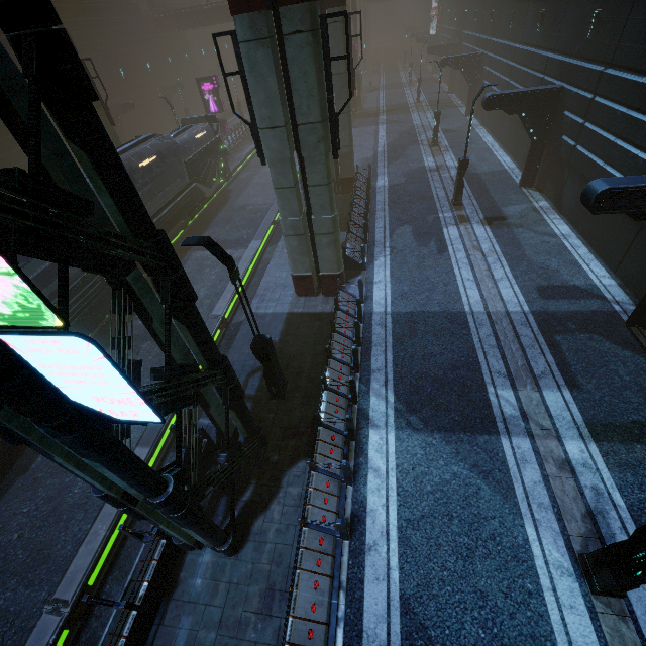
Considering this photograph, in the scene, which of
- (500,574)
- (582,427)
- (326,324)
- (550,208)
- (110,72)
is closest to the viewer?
(500,574)

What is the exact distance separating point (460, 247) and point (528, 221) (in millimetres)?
4260

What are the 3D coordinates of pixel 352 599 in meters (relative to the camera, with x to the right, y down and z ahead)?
(0.62, 5.72, 6.70)

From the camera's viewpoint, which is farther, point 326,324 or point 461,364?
point 326,324

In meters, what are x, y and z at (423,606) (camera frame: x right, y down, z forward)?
(2.02, 5.68, 6.48)

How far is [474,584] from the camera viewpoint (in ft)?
21.7

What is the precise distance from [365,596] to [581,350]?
961 centimetres

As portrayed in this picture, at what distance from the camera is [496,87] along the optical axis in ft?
85.2

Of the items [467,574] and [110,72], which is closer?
[467,574]

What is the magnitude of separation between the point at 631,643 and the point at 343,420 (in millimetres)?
6711

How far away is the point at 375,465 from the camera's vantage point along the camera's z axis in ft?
28.2

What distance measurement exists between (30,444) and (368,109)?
46.6m

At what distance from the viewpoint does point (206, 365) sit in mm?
6871

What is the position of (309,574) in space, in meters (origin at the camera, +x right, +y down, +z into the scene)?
(-0.28, 5.13, 6.58)

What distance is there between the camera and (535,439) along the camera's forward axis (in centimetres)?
856

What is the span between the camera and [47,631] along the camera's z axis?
721cm

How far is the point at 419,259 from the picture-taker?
50.0ft

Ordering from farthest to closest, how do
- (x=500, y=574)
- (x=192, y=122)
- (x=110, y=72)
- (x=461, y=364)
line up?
(x=110, y=72), (x=192, y=122), (x=461, y=364), (x=500, y=574)

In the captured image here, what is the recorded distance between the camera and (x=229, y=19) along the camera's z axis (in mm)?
42750

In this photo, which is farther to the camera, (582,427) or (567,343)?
(567,343)

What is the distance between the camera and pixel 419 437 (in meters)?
9.01

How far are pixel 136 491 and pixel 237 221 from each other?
2137 centimetres

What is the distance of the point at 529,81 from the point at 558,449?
22351 millimetres
